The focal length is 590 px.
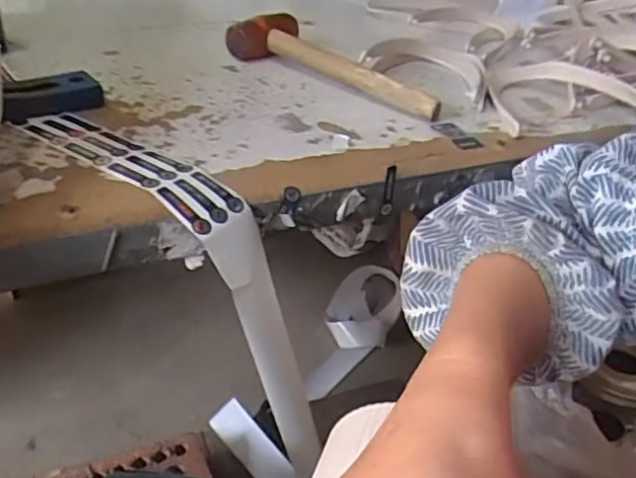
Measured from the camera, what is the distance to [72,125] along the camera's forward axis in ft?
1.87

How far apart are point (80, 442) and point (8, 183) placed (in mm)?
734

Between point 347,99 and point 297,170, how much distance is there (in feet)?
0.64

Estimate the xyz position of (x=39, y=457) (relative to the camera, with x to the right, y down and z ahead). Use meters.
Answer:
(-0.489, 0.384, 1.015)

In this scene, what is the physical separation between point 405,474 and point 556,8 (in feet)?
3.52

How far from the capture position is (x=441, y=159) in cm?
61.1

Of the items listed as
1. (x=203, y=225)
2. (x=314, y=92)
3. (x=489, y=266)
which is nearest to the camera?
(x=489, y=266)

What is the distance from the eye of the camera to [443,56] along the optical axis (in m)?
0.89

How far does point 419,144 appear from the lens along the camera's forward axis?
615 millimetres

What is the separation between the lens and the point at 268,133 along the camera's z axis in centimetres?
58.8

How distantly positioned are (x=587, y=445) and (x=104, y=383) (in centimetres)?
94.2

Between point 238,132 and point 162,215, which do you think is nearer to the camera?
point 162,215

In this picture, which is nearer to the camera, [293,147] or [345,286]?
[293,147]

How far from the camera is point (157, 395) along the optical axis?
49.20 inches

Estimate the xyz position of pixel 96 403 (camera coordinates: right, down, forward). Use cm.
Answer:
(-44.6, 33.0, 116.7)

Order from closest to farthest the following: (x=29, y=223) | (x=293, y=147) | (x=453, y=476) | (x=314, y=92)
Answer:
1. (x=453, y=476)
2. (x=29, y=223)
3. (x=293, y=147)
4. (x=314, y=92)

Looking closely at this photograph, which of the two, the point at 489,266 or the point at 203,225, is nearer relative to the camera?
the point at 489,266

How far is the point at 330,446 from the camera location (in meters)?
0.36

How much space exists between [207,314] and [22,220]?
2.832ft

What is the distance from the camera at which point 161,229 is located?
470 millimetres

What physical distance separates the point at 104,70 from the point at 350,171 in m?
0.34

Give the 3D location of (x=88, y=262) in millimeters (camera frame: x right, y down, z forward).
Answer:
(-177, 18, 450)

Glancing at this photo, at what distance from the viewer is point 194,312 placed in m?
1.26
